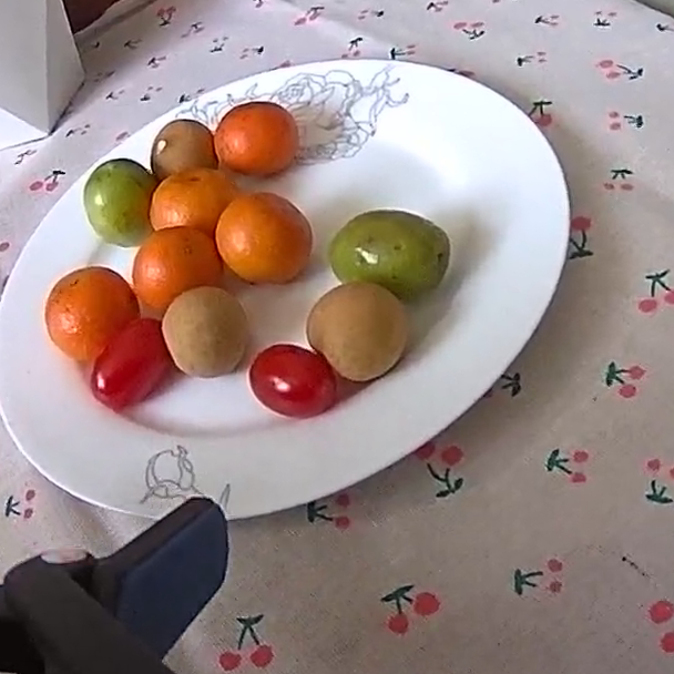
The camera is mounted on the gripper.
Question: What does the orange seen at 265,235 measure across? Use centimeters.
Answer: 3.1 cm

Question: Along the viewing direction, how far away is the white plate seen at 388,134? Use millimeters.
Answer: 303 mm

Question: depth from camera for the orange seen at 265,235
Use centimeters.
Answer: 24.8 cm

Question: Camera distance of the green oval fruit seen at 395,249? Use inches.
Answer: 9.3 in

